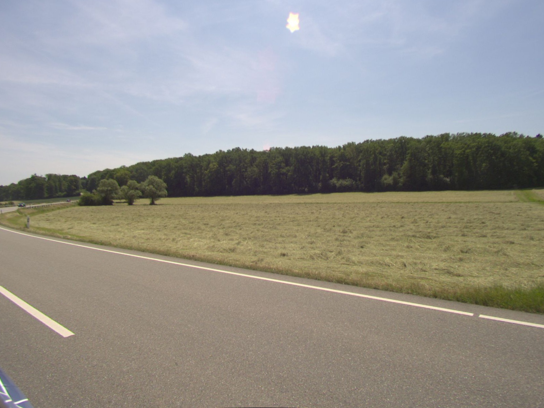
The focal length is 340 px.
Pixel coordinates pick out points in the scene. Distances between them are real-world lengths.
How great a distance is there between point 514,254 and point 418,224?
16402mm

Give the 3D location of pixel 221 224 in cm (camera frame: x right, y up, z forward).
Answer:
(-579, -227, 3892)

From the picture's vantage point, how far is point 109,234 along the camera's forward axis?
30.8 m

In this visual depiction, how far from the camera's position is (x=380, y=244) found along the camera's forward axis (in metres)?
18.3

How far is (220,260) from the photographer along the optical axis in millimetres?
15641

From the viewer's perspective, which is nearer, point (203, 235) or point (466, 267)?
point (466, 267)

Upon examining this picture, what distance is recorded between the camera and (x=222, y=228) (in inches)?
1257

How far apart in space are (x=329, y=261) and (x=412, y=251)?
4538mm

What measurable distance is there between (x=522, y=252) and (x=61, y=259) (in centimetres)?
1777

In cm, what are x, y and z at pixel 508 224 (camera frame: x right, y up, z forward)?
(1833, -158, 2681)

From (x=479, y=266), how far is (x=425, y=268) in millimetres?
1717

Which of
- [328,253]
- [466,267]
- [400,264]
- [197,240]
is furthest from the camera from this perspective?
[197,240]

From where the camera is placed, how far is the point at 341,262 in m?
13.7

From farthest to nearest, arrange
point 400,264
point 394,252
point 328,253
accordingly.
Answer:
point 394,252 > point 328,253 > point 400,264

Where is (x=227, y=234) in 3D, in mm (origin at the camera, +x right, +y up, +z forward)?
(-3344, -2256, 25613)

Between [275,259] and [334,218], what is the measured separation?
27.5 metres

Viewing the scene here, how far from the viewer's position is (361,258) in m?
14.3

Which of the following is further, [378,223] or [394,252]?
[378,223]

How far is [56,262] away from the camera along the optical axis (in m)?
9.51

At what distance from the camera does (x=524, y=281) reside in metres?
9.59

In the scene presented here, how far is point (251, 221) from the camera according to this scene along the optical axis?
42153 millimetres

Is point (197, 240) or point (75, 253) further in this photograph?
point (197, 240)

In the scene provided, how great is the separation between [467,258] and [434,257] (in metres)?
1.14
